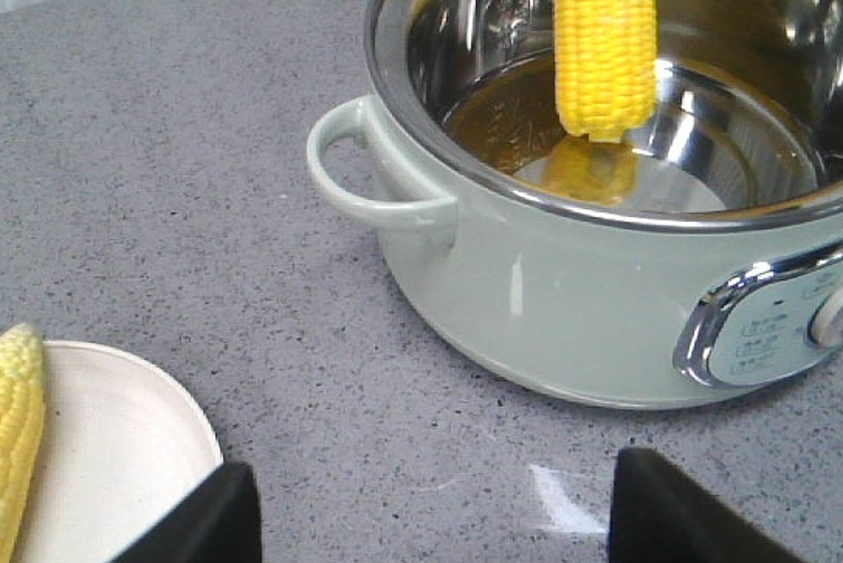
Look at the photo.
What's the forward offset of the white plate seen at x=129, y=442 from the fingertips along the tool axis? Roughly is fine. approximately 0.20 metres
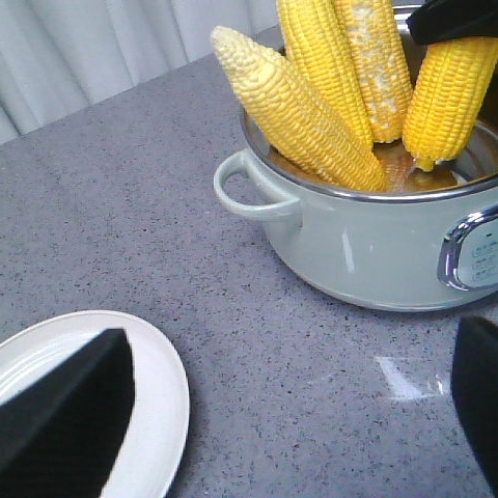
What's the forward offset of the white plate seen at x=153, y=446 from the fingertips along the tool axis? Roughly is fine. approximately 0.17 metres
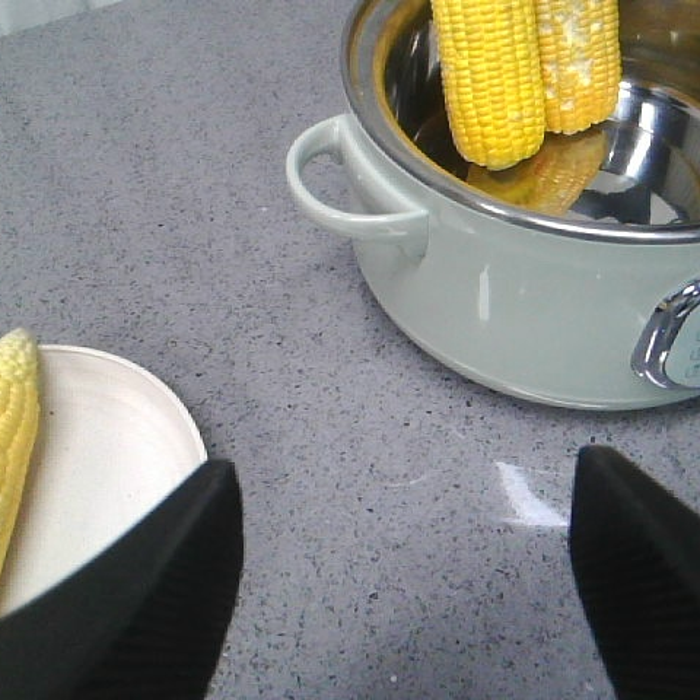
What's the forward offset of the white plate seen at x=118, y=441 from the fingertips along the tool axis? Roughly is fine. approximately 0.20 metres
